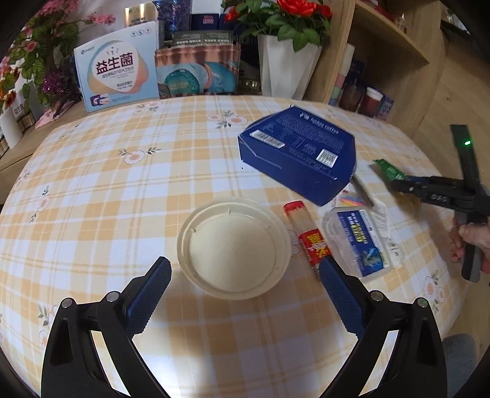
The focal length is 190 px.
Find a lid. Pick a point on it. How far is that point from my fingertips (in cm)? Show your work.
Where the fingertips would meet: pixel (243, 252), depth ≈ 13.1 cm
Lid: pixel (233, 246), depth ≈ 16.2 cm
Forward = object depth − fingertip depth = 16.2 − 13.1 = 3.1 cm
Right of the fingertips ≈ -0.8 cm
Down from the fingertips ≈ 0.3 cm
Total distance = √(forward² + right² + down²) = √(3.1² + (-0.8)² + 0.3²) = 3.2 cm
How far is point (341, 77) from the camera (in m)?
0.40
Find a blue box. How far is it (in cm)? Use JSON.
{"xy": [295, 147], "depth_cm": 20.1}
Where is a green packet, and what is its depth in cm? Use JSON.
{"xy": [393, 174], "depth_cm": 23.2}
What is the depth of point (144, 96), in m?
0.42
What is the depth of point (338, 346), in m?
0.11
